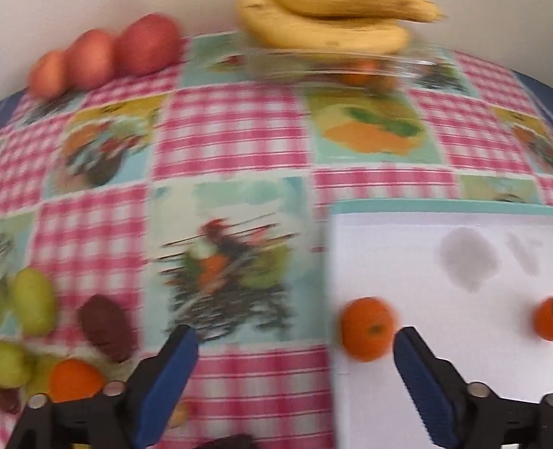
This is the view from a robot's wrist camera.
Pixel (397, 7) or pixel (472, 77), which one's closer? pixel (397, 7)
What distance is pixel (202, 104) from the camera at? 10.0 in
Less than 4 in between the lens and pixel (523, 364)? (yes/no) no
